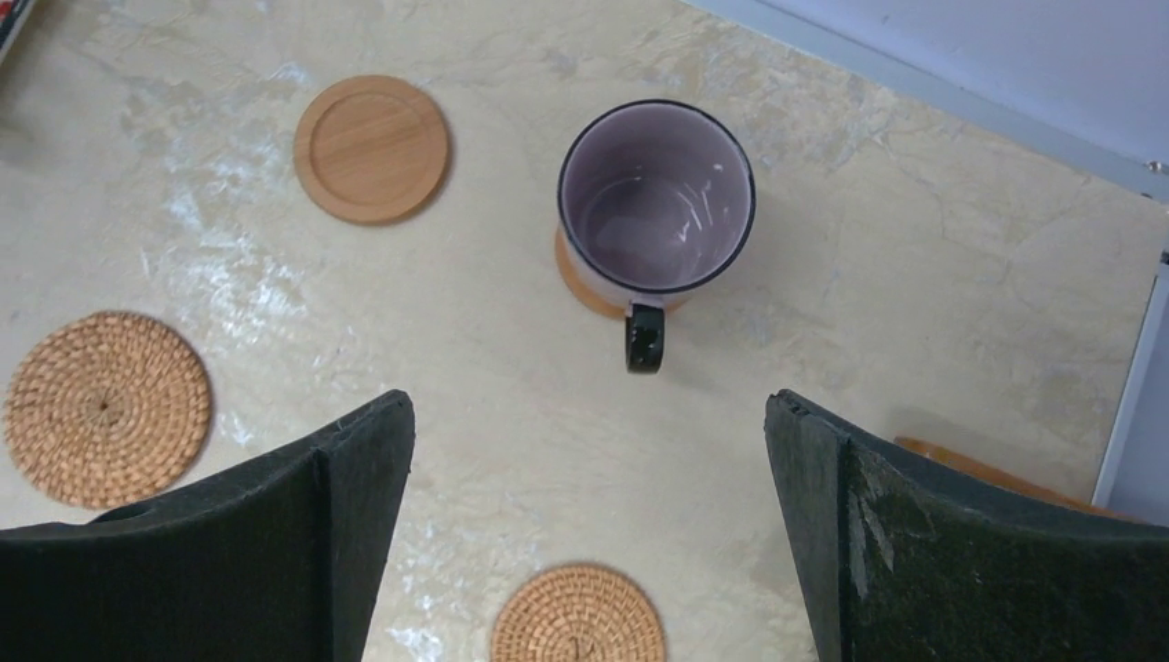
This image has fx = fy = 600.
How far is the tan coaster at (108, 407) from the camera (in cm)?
31.7
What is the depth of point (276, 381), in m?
0.339
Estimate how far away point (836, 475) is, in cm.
10.6
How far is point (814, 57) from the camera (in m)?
0.379
